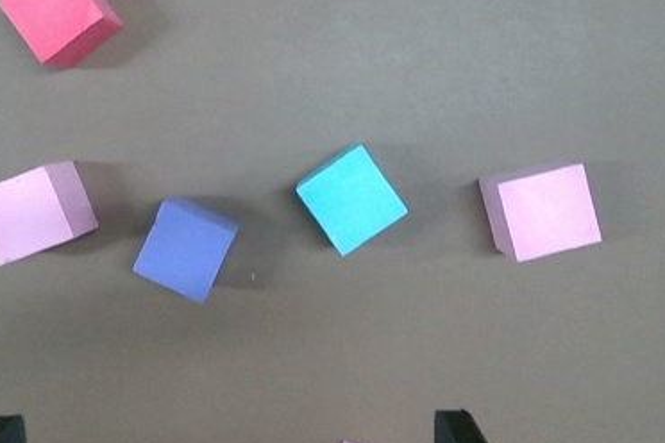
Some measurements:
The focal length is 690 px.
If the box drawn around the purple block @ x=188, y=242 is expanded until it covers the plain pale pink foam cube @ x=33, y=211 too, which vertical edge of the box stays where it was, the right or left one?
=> right
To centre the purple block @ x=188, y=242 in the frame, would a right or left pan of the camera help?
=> left
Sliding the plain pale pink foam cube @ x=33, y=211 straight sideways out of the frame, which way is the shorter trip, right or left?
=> left
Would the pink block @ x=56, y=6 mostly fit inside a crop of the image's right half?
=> no
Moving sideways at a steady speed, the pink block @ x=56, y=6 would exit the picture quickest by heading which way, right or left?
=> left
